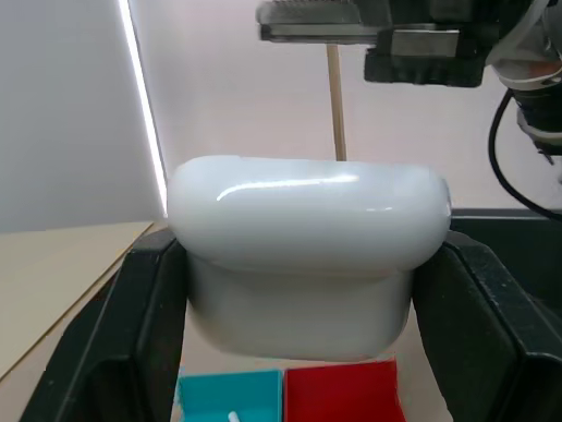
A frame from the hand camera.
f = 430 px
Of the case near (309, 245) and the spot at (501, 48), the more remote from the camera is the spot at (501, 48).
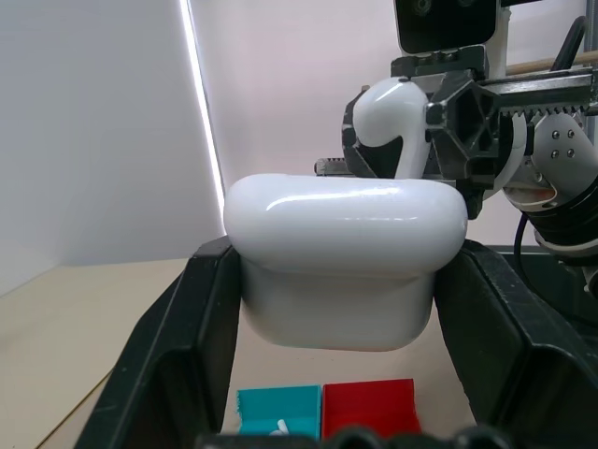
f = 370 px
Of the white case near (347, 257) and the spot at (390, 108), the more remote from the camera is the spot at (390, 108).
